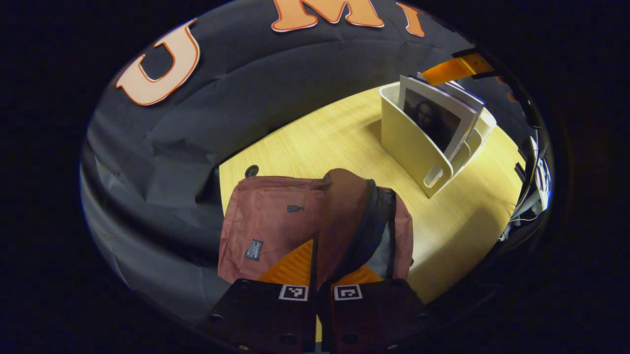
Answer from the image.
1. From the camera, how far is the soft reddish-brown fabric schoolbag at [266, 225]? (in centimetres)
30.2 cm
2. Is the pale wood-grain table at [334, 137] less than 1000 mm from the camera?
Yes
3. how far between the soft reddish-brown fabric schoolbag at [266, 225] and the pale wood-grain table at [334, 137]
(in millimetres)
355 mm
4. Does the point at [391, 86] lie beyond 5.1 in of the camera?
Yes
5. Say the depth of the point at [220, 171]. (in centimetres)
54.7 cm
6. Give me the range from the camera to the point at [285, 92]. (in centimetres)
41.1 cm
